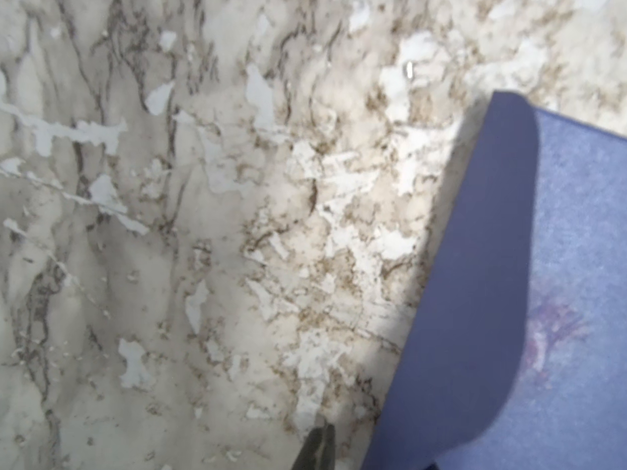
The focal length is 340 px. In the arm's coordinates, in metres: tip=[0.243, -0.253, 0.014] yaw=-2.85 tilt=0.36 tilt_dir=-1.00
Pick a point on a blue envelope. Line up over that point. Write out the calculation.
Blue envelope: pixel (616, 386)
Where the gripper would land: (361, 442)
Gap right in the picture ≈ 0.065 m
Gap up in the picture ≈ 0.019 m
Picture right, in the arm's axes = (cos(yaw), sin(yaw)) = (cos(-2.85), sin(-2.85)) = (-0.958, -0.287)
Picture up, in the arm's axes = (-sin(yaw), cos(yaw)) = (0.287, -0.958)
Move = gap right × picture right + gap up × picture up = 0.065 × (-0.958, -0.287) + 0.019 × (0.287, -0.958) = (-0.057, -0.037) m
Target = tip + move = (0.243, -0.253) + (-0.057, -0.037) = (0.186, -0.290) m
Length of the move = √((-0.057)² + (-0.037)²) = 0.068 m
Lined up before moving (within 0.02 m)? 0.068 ≥ 0.02, so no
